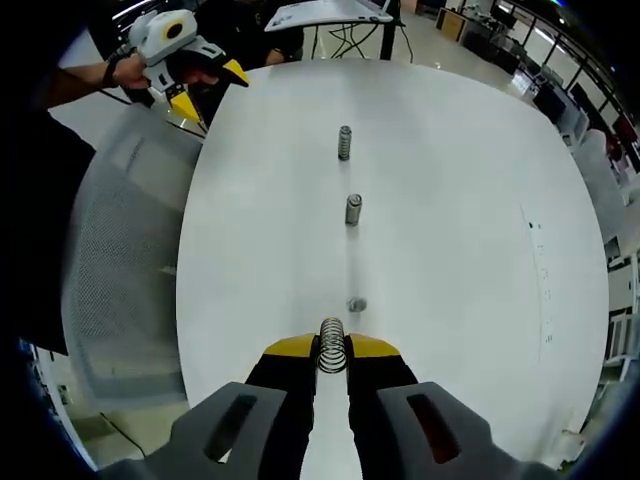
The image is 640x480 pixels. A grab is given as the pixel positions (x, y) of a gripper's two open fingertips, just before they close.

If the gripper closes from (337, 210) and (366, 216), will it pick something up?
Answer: Yes

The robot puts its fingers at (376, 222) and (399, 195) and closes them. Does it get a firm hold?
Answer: No

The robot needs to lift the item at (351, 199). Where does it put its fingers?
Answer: [[335, 209], [368, 216]]

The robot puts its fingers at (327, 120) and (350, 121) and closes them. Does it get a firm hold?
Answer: No

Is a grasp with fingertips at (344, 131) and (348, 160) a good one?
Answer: Yes

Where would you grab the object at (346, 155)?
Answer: [[327, 143], [361, 146]]

